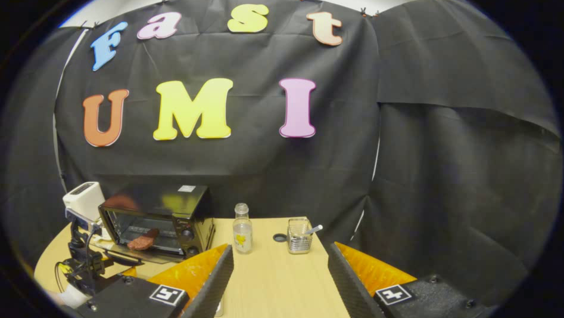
Is the point at <321, 187> nearer to the camera than the point at <193, 188>, or the other way round?
The point at <193, 188>.
Tell me the distance from the viewpoint to the point at <373, 126>.
87.8 cm.
From the point at <336, 55>, how far is the point at <423, 132>?
56.5 cm.
Estimate how far from the lens the point at <336, 55> is.
78.2 cm.
Could you check which is nearer to the camera, the point at <423, 132> or the point at <294, 41>?
The point at <423, 132>.
